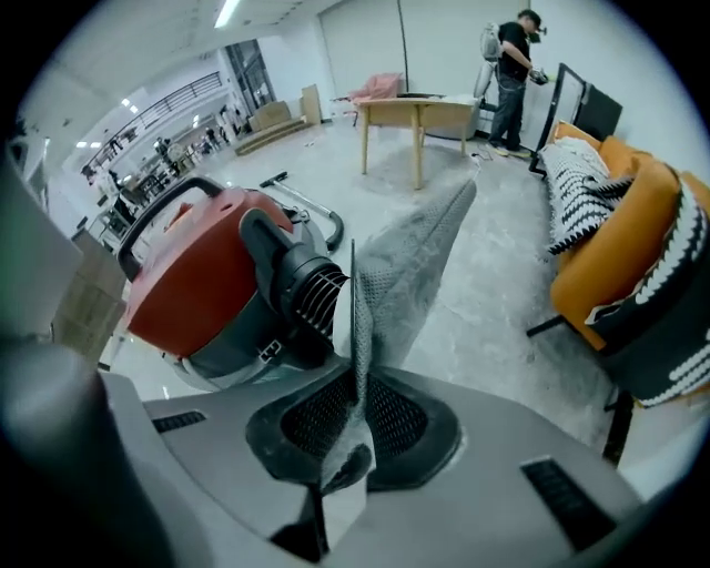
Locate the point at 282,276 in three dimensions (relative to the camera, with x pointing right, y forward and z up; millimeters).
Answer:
(-53, 115, 6)

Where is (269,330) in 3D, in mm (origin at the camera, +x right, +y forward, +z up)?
(-82, 144, -43)

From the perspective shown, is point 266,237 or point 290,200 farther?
point 290,200

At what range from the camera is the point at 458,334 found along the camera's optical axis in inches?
17.14

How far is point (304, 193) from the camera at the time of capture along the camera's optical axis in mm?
1005

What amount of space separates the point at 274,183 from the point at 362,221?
95.3cm

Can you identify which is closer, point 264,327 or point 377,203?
point 264,327

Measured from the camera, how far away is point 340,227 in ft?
2.310

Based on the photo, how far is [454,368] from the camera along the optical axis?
0.390 m

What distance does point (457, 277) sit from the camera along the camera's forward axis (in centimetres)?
53.2

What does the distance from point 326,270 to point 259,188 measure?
1.642 meters

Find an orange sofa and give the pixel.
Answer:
(621, 221)

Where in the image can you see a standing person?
(511, 67)

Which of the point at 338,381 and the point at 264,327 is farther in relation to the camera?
the point at 264,327

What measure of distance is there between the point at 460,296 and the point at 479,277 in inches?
4.69

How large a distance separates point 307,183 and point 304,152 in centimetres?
104.0

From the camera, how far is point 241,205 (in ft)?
0.360

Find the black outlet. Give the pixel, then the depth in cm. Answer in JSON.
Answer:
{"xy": [296, 292], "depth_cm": 10.9}

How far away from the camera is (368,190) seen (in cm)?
90.5

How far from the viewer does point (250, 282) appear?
117 millimetres

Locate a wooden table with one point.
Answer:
(413, 112)
